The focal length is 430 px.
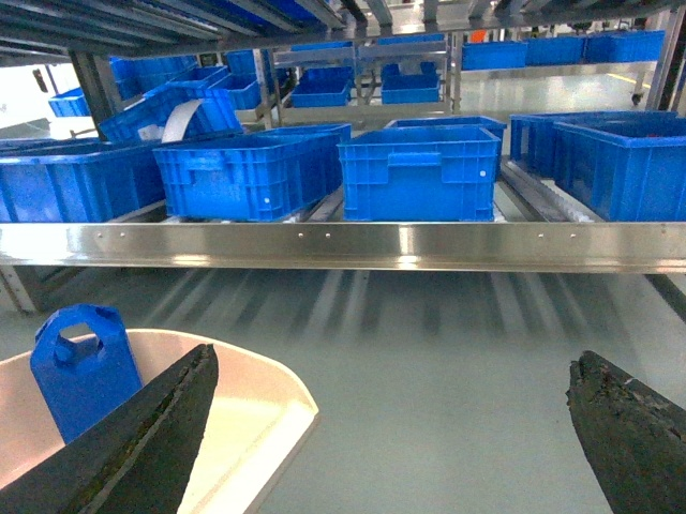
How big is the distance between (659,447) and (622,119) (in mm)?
1362

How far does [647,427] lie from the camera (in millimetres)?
76

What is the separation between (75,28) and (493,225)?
1238 mm

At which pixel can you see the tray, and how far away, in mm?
[248, 419], 269 mm

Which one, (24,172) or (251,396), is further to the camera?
(24,172)

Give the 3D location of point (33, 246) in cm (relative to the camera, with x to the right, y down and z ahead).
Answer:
(-75.3, -4.5, 101.4)

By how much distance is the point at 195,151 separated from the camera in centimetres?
94.7

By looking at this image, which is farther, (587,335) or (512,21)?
(512,21)

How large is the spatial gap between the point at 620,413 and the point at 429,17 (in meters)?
1.570

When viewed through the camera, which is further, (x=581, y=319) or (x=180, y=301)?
(x=180, y=301)

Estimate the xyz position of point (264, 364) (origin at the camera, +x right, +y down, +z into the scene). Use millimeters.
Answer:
(-54, 63, 271)

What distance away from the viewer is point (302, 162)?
3.448 ft

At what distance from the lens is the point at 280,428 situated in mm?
248

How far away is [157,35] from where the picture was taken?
144.6 centimetres

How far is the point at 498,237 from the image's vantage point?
82.0cm

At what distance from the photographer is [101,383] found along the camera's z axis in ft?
0.752

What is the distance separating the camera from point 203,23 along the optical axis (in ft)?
4.472
